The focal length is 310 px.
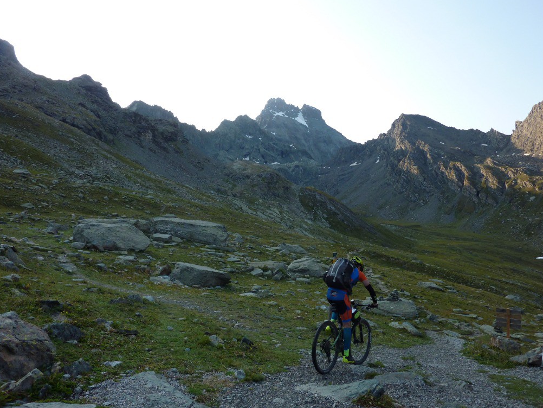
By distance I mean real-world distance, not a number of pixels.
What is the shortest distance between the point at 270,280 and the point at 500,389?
20.0 meters

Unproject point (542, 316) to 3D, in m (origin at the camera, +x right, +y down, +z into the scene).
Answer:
(39.61, 16.45, 45.56)

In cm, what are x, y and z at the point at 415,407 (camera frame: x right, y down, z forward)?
(414, 584, 896)

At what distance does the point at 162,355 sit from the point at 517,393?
41.1 feet

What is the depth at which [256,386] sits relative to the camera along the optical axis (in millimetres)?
9162

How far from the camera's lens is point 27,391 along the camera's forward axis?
6.92 metres

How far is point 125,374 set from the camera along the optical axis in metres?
8.61

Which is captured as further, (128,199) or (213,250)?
(128,199)

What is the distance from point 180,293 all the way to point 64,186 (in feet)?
117

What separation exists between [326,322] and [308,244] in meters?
49.4

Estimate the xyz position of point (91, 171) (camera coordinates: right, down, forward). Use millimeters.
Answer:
(-36738, -6664, 64202)

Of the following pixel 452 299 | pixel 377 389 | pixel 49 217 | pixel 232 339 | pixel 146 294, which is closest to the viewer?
pixel 377 389

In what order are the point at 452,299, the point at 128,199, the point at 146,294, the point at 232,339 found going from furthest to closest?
the point at 128,199 → the point at 452,299 → the point at 146,294 → the point at 232,339

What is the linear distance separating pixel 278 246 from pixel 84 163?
49364 mm

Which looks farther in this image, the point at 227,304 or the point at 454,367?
the point at 227,304

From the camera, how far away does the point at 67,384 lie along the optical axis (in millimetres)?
7566

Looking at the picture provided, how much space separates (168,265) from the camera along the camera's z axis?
25199mm

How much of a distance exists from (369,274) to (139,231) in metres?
33.1

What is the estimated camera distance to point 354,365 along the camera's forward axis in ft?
39.4

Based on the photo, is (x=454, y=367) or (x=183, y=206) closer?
(x=454, y=367)

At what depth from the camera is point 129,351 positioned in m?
9.94

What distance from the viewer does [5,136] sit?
2260 inches

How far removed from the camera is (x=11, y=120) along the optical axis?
7204 centimetres
